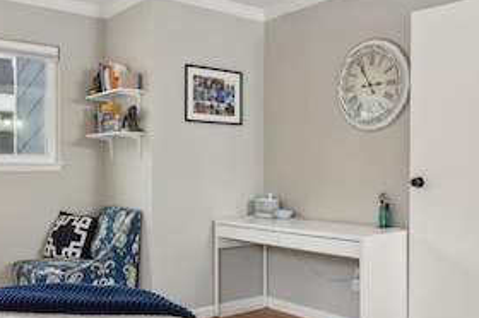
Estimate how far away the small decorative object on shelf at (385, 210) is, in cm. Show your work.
Opposite edges: (384, 192), (385, 228)
Actual size ≈ 23.4 cm
Apparent size = √((385 - 384)² + (228 - 192)²) = 36 px
Focal length ≈ 540 px
Distance from the camera = focal length · actual size / apparent size = 540 · 23.4 / 36 = 351.0 cm
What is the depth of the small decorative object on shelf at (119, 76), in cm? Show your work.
Opposite edges: (91, 78), (142, 74)
Actual size ≈ 36.9 cm
Apparent size = √((142 - 91)² + (78 - 74)²) = 51 px
Distance from the camera = focal length · actual size / apparent size = 540 · 36.9 / 51 = 390.7 cm
